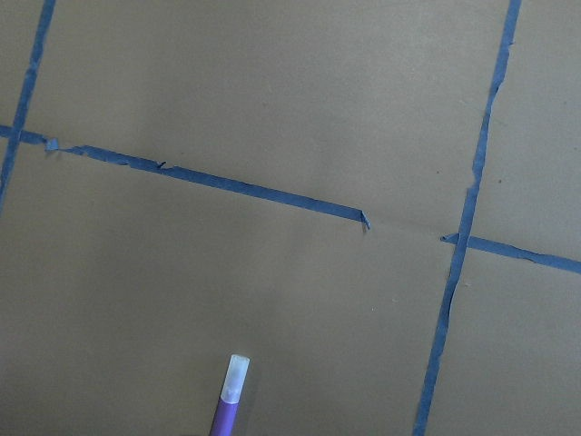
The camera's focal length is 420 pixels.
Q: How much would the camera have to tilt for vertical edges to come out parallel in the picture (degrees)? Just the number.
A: 88
